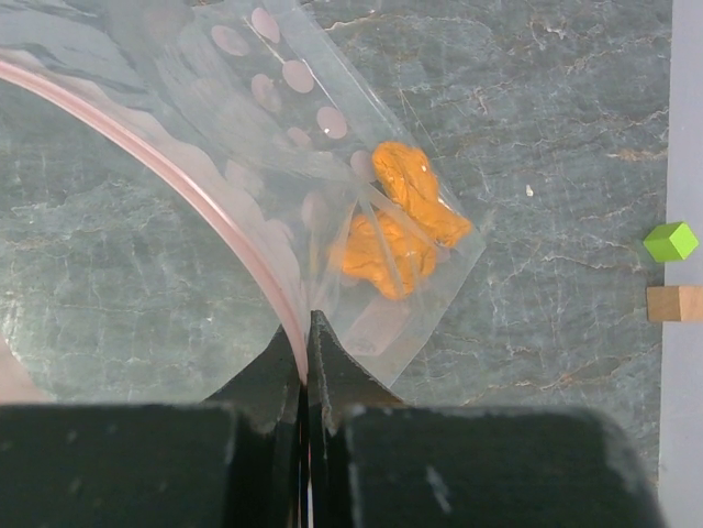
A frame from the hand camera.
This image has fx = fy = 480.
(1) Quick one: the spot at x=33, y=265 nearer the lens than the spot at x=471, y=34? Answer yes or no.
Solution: Yes.
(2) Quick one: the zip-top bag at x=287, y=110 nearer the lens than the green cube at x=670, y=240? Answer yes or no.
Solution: Yes.
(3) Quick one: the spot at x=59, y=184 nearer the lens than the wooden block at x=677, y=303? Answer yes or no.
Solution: Yes.
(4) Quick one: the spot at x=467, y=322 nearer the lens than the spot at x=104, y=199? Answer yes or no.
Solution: No.
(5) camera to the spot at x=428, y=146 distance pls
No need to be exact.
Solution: 38 cm.
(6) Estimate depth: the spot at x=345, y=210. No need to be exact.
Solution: 34 cm.
